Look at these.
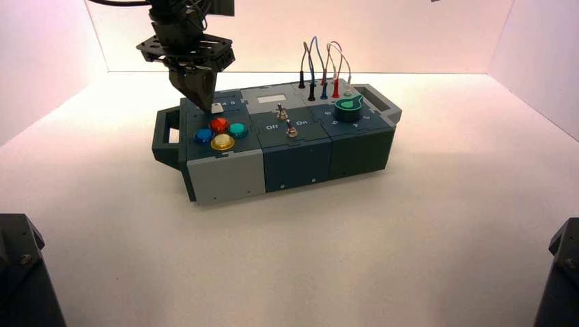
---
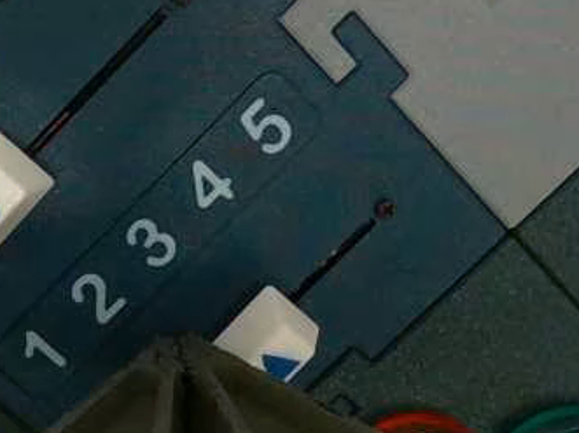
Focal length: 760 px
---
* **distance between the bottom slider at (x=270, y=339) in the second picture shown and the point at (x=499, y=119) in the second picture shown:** 60 mm.
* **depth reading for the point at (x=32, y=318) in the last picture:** 138 mm.
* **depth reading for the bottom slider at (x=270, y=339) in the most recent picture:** 144 mm.
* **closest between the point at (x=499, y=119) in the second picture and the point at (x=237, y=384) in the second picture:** The point at (x=237, y=384) in the second picture.
